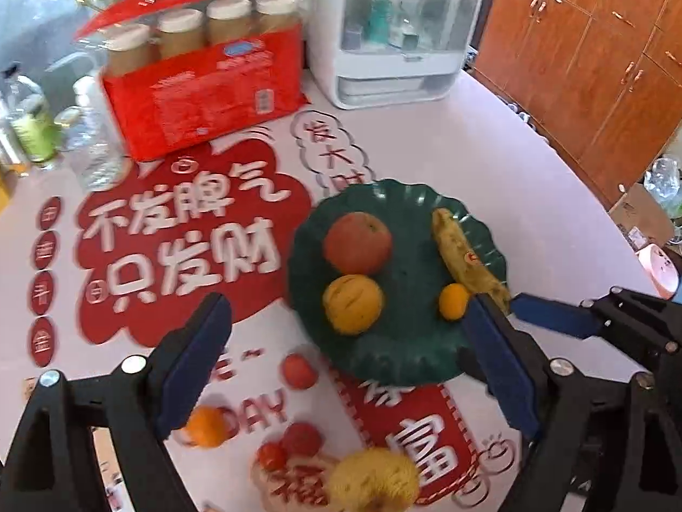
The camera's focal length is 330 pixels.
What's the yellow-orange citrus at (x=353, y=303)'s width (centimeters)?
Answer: 5.5 cm
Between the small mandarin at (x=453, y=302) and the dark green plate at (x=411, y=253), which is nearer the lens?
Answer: The small mandarin
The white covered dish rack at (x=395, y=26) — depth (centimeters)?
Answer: 43.2 cm
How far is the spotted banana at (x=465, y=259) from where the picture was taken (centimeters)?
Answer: 32.9 cm
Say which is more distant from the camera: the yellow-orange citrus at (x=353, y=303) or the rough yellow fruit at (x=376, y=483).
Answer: The yellow-orange citrus
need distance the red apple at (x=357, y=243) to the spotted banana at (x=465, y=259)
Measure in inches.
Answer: 4.7 in
